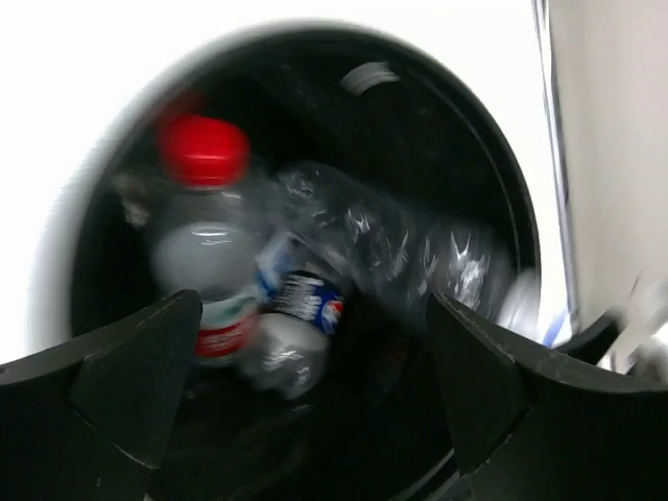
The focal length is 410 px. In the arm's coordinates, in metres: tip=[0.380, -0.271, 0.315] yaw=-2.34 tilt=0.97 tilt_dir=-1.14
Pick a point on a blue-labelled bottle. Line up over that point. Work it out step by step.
Blue-labelled bottle: pixel (305, 300)
Going straight down, the gripper lands at: (186, 270)
Gap right in the image ≈ 0.069 m
Gap up in the image ≈ -0.020 m
Image right, in the arm's axes = (cos(yaw), sin(yaw)) = (cos(-2.34), sin(-2.34)) = (-0.696, -0.718)
Image up, in the arm's axes = (-sin(yaw), cos(yaw)) = (0.718, -0.696)
Move = gap right · image right + gap up · image up = 0.069 · (-0.696, -0.718) + (-0.020) · (0.718, -0.696) = (-0.062, -0.036) m
Target = tip + move = (0.380, -0.271) + (-0.062, -0.036) = (0.318, -0.307) m
Length of the move = √((-0.062)² + (-0.036)²) = 0.072 m
Already lined up (within 0.02 m)? 0.072 ≥ 0.02, so no
